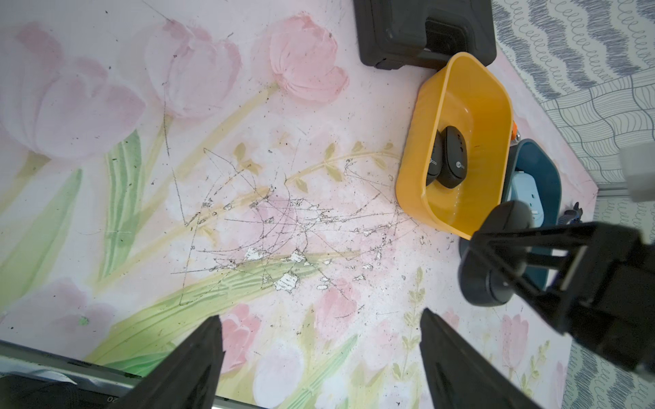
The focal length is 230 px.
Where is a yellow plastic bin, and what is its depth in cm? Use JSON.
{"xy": [462, 100], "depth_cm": 40.5}
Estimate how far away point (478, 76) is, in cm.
35.9
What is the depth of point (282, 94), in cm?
28.4
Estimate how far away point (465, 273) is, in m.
0.20
